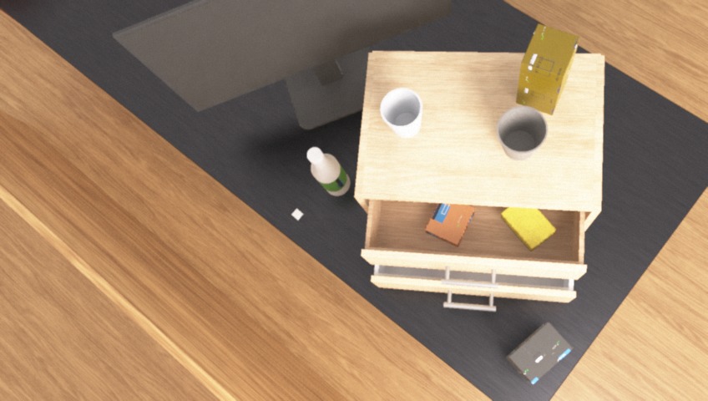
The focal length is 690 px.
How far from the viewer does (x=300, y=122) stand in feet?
5.379

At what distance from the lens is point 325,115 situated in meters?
1.632

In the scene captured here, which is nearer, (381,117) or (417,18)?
(381,117)

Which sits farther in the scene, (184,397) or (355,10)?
(184,397)

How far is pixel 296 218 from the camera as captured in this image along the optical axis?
1587mm

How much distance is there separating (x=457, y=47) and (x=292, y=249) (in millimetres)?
923

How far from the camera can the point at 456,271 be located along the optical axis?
1488 mm

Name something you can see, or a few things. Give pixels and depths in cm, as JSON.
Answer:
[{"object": "bottle", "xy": [328, 172], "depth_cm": 144.0}, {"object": "sponge", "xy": [528, 225], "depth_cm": 131.1}, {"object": "cup", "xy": [522, 132], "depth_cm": 125.3}]

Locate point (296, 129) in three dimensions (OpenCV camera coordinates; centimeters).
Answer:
(-13.7, -17.1, 164.8)

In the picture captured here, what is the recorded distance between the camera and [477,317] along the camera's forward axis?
58.07 inches

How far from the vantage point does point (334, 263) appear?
5.109ft

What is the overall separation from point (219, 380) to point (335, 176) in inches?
18.70

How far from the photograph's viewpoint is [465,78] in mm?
1300

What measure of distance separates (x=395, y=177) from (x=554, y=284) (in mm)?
440

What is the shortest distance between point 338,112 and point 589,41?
1038 mm

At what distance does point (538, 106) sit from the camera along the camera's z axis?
4.072 feet

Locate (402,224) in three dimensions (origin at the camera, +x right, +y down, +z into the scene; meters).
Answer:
(0.097, 0.048, 1.394)

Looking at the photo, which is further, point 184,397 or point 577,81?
point 184,397
